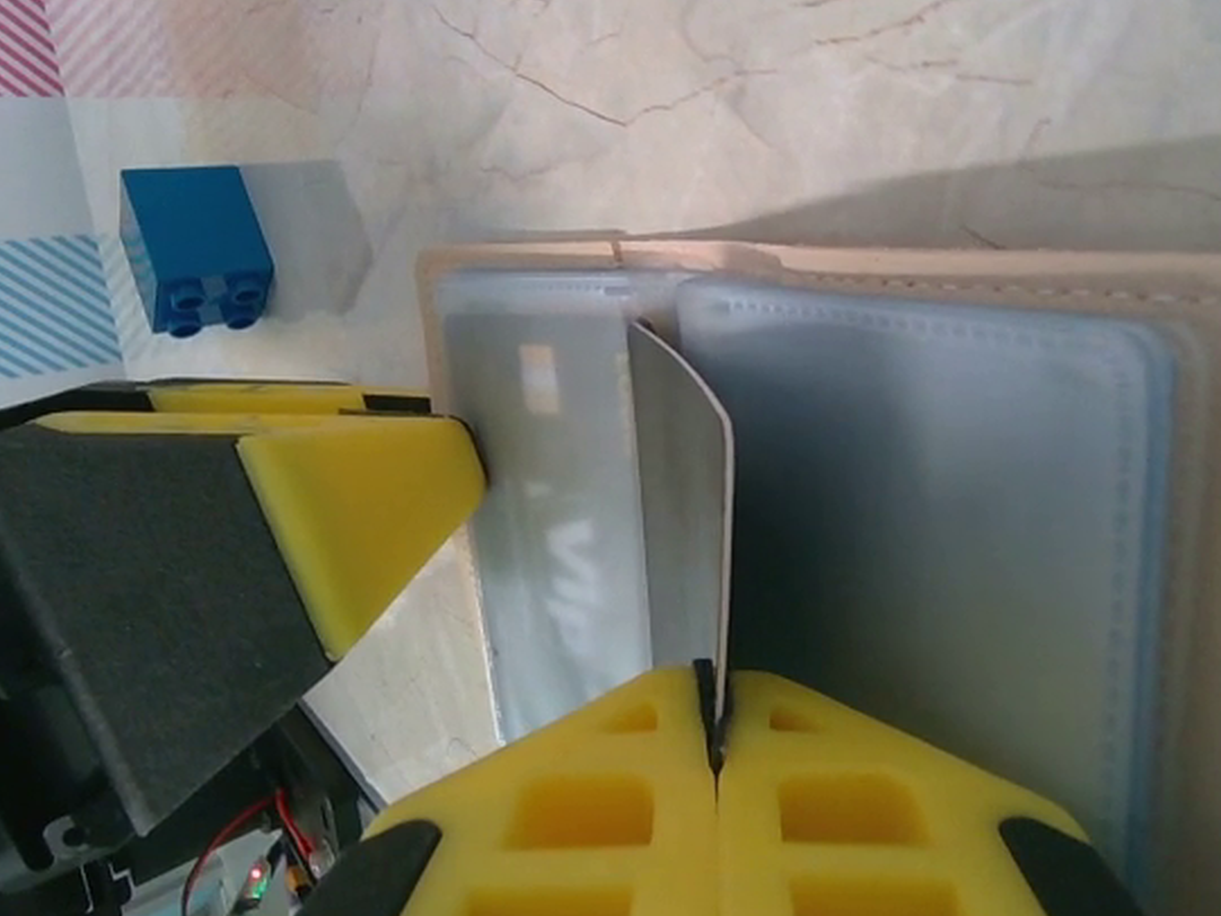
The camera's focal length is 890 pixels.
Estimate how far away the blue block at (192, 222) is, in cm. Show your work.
Actual size ≈ 4.6 cm
Opposite edges: (184, 168), (207, 322)
Size in pixels = √((207 − 184)² + (322 − 168)²) = 156 px
Distance = focal length × actual size / size in pixels = 890 × 4.6 / 156 = 26.2 cm
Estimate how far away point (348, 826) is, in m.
0.325
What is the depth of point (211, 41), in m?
0.270
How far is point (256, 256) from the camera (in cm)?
26.5
